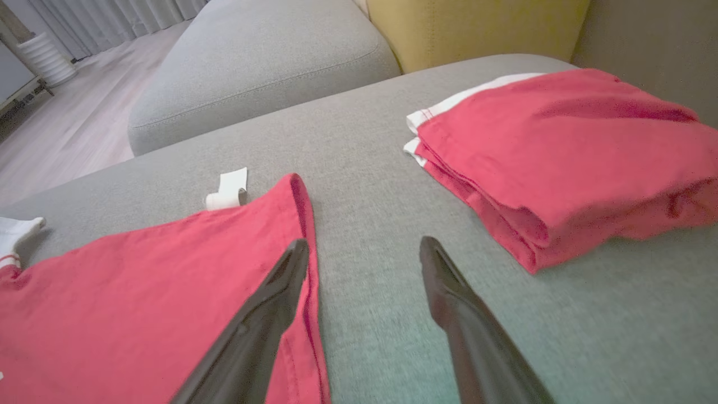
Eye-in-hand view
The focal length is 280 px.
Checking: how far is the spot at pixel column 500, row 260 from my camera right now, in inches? 6.3 in
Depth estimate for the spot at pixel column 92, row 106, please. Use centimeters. 172.5 cm
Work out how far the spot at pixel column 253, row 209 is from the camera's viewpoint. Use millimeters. 208 mm
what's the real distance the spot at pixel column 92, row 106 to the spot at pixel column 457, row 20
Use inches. 92.5 in
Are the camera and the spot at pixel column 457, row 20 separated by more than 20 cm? Yes
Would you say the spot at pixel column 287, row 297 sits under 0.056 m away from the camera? No
